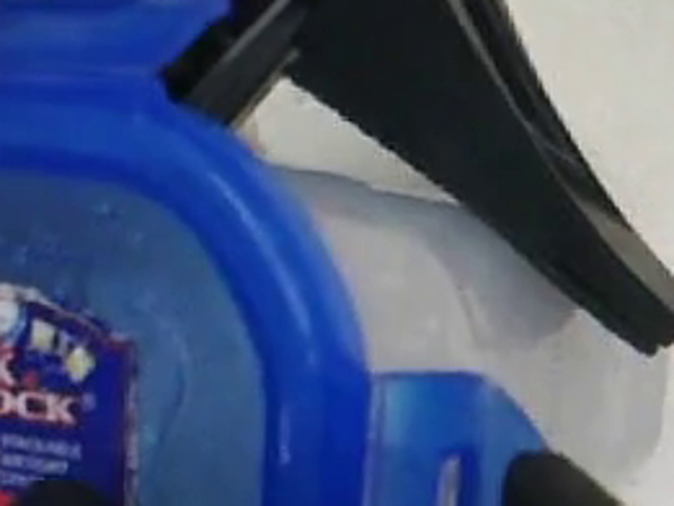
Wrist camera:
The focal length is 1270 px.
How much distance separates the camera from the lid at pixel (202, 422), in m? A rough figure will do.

It's 0.12 meters away.

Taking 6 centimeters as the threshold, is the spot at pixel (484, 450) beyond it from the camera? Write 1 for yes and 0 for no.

1

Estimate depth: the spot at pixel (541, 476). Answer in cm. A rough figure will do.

It's about 11 centimeters away.

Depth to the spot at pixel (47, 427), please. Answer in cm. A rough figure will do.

Close to 12 centimeters.

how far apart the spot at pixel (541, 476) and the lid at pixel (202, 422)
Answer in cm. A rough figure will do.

Just about 3 centimeters.

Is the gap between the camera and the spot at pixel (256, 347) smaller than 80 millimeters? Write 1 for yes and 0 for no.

0

